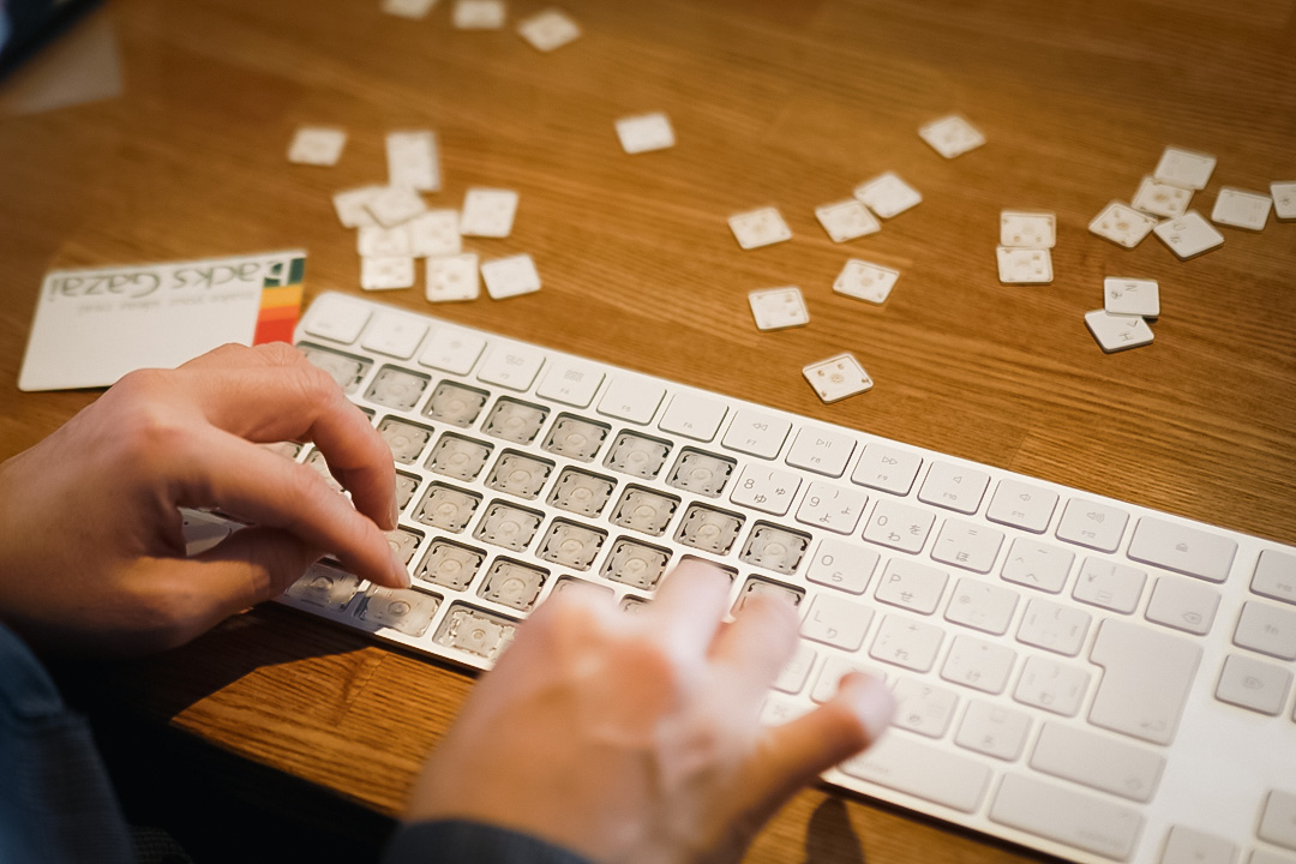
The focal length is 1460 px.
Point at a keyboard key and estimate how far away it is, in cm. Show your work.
Position in the image: (922, 772)
Endpoints: (847, 760), (987, 787)
Size in the image = √((987 - 847)² + (787 - 760)²) = 143 px
Physical size ≈ 3.8 cm
Distance from the camera = focal length × physical size / size in the image = 1460 × 3.8 / 143 = 38.8 cm
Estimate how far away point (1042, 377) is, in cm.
48.1
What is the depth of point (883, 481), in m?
0.444
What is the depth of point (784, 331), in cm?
50.4
